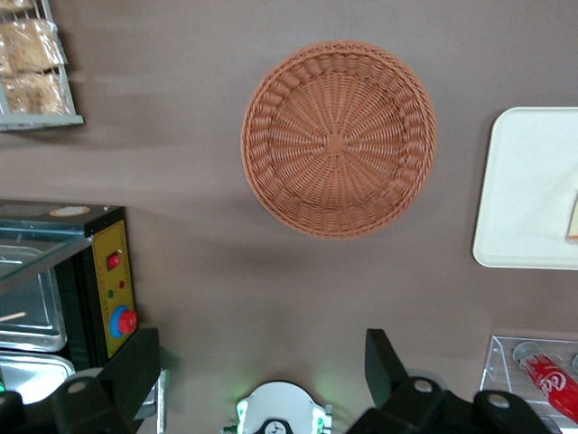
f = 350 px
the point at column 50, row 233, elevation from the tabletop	12.8 cm
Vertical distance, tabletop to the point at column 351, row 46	6.0 cm
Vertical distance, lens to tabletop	59.8 cm
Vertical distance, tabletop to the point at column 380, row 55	5.9 cm
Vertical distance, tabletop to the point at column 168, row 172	0.0 cm
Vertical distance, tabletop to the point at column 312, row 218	3.1 cm
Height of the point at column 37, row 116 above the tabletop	6.8 cm
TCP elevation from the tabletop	45.9 cm
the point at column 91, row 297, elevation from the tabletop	12.4 cm
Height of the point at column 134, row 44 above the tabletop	0.0 cm
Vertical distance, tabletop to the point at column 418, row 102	5.4 cm
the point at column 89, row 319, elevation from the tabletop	13.0 cm
